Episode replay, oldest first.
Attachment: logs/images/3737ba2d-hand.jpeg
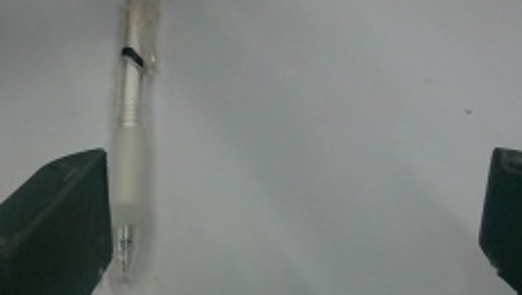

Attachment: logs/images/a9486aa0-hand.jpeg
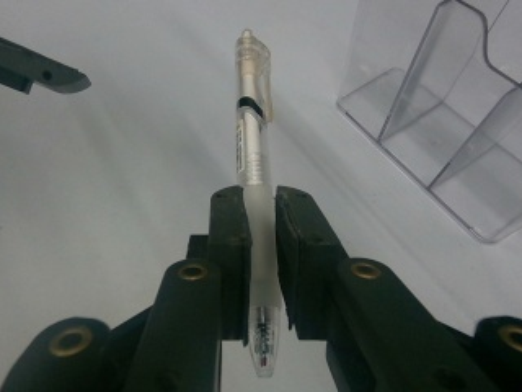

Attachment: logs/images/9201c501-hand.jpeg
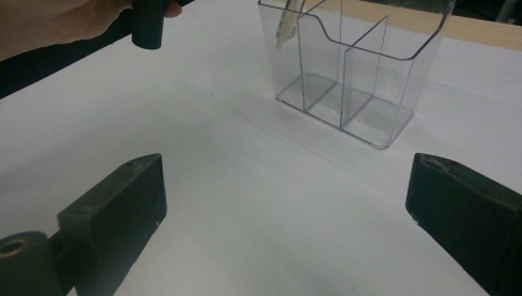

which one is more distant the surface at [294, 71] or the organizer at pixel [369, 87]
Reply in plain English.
Farther: the surface at [294, 71]

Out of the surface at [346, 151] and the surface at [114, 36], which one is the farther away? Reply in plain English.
I think the surface at [114, 36].

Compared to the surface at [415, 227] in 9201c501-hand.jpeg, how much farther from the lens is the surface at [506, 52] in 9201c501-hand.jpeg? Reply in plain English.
Estimated 3.8 in.

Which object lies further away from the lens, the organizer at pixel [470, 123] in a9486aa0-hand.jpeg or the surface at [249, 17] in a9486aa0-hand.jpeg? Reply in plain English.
I think the surface at [249, 17] in a9486aa0-hand.jpeg.

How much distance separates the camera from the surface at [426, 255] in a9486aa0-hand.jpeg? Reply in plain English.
Depth: 7.9 in.

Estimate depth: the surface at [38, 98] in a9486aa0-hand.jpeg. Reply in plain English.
10.3 in, roughly.

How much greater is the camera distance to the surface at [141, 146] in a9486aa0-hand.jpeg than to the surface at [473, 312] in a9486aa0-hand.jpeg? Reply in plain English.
2.1 in behind.

